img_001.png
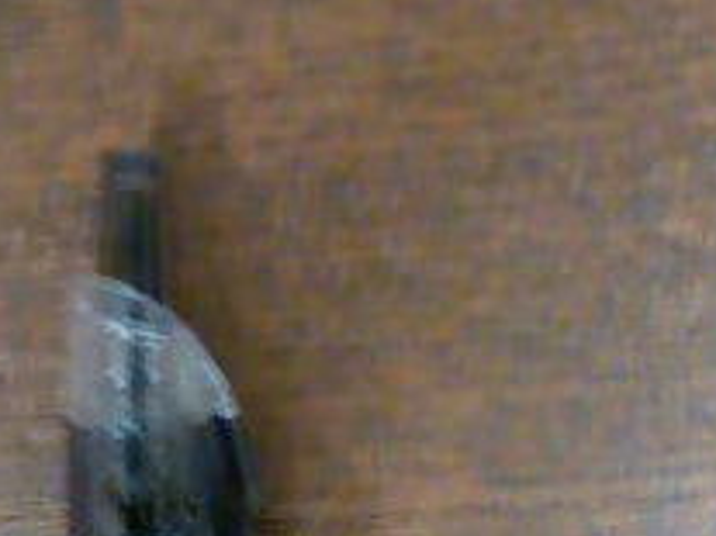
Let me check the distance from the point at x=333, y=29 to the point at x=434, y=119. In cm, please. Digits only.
1.1

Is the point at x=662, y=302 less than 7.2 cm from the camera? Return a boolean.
false

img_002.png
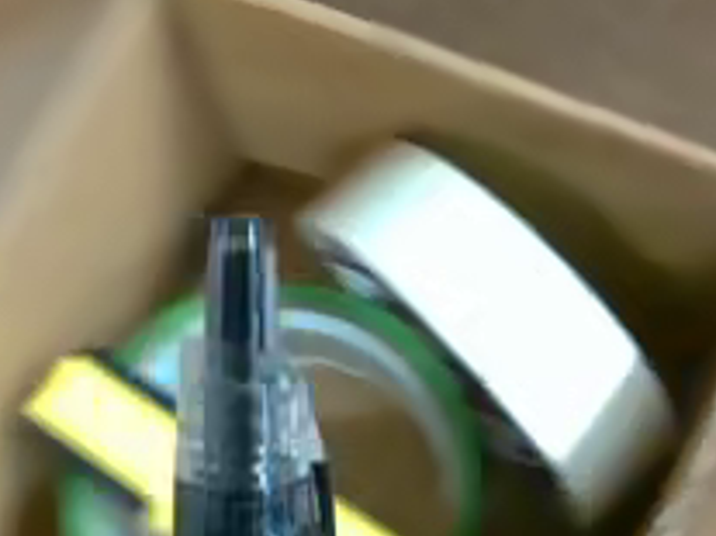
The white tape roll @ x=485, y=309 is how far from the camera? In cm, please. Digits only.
21.4

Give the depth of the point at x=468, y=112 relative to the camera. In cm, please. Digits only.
22.6

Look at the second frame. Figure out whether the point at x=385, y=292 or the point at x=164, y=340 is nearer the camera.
point at x=385, y=292

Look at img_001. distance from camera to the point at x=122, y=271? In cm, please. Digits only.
9.1

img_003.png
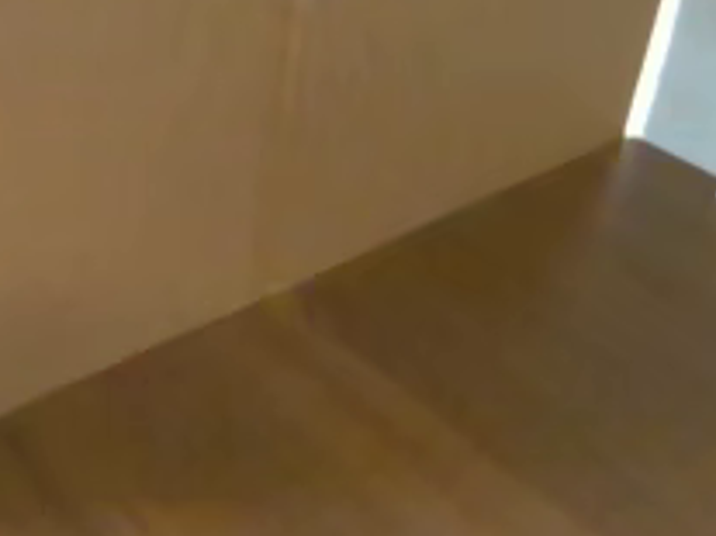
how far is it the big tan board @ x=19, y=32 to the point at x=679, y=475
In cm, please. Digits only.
44.3

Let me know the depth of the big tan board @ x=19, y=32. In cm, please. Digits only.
53.1

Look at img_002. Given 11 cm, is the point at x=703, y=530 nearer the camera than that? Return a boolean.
false

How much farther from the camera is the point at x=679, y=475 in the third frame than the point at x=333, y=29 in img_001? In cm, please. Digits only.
57.8

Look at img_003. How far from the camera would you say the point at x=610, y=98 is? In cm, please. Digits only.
98.1

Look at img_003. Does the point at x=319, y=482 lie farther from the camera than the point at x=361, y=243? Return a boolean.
false

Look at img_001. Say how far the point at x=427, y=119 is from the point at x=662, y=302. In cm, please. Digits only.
2.5

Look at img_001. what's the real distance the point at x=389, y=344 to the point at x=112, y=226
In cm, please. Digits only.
2.5

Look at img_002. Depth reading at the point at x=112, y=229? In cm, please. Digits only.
25.6

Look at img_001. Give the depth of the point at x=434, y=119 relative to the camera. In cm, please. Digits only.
9.4

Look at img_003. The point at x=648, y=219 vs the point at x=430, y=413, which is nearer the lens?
point at x=430, y=413

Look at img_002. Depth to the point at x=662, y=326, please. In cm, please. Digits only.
25.5

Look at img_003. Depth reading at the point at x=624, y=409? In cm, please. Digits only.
71.3

